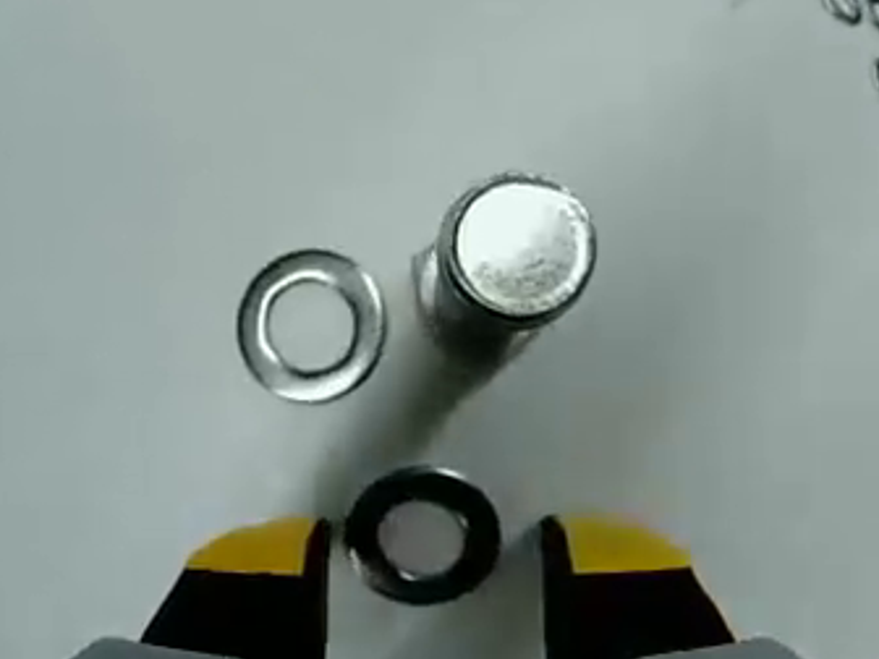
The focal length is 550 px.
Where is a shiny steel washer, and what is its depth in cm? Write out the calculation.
Position in the image: (325, 268)
Endpoints: (312, 252), (312, 401)
Apparent size = 401 - 252 = 149 px
Real size ≈ 3.6 cm
Distance from the camera = focal length * real size / apparent size = 550 * 3.6 / 149 = 13.3 cm
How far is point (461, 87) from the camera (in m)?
0.136
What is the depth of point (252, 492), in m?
0.125
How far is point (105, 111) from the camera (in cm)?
13.8
